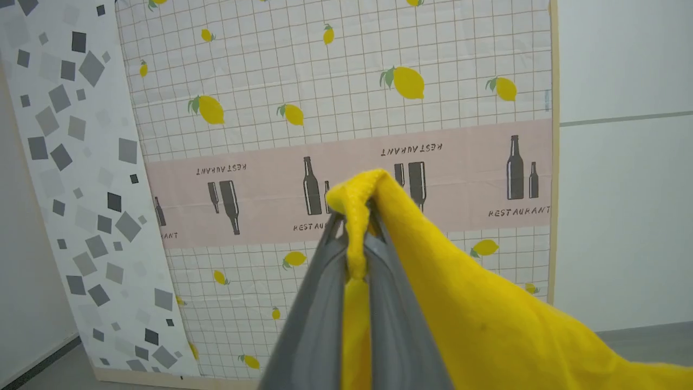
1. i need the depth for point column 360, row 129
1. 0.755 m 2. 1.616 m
1
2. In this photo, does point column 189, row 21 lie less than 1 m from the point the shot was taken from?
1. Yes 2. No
1
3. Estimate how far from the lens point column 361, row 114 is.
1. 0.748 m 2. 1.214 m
1
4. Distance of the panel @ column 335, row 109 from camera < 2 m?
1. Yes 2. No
1
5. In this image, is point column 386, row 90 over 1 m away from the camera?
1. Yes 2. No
2
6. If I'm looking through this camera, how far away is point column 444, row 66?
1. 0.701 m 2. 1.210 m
1
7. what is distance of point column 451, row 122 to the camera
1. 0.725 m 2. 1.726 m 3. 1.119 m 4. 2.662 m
1
